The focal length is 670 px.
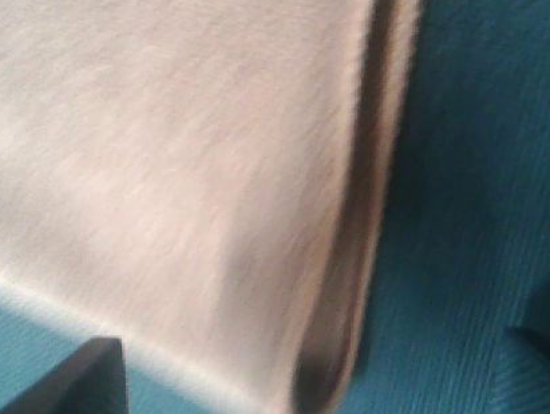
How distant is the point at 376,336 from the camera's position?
14.1cm

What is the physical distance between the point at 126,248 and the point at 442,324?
3.08 inches

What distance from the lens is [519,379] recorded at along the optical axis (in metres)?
0.106

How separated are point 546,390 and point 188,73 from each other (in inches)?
3.61

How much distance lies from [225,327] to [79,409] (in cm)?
6.3

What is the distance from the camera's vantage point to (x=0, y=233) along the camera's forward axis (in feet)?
0.607

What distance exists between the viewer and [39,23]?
155 mm

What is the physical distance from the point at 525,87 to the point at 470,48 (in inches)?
0.45

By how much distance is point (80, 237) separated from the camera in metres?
0.171

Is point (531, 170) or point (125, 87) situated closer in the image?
point (531, 170)

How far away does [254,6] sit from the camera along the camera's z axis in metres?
0.130

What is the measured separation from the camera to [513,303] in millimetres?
124

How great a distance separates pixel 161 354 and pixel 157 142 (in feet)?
0.184

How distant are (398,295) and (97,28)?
0.283ft

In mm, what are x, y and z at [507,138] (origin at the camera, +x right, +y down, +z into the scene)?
(41, -12, 116)

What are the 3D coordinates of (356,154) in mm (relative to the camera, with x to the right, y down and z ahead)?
(16, -10, 129)

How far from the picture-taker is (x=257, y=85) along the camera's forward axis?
0.135m

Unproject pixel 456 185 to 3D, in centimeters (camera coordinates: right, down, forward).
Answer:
(3.4, -0.4, 12.3)

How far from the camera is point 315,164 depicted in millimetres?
134

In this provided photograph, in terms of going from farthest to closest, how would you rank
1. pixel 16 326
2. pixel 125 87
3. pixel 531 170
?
1. pixel 16 326
2. pixel 125 87
3. pixel 531 170

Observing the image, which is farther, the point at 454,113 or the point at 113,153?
the point at 113,153

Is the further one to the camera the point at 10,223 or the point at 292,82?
the point at 10,223

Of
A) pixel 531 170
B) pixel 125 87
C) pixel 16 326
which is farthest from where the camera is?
pixel 16 326
